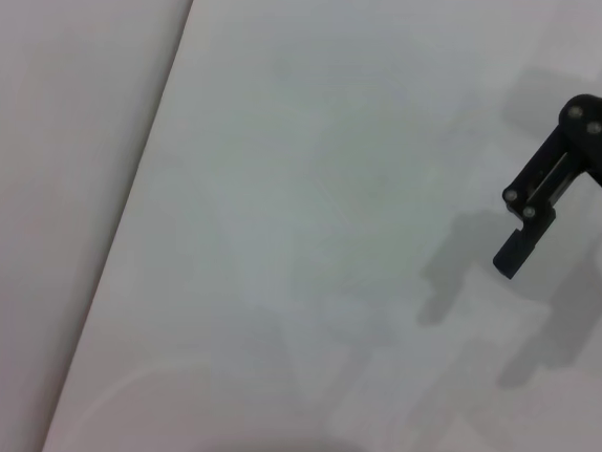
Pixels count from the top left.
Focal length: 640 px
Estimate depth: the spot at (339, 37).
~459 mm

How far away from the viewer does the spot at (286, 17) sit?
~476 mm

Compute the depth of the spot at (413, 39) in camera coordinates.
~444 mm

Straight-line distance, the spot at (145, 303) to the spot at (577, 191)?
~271 mm

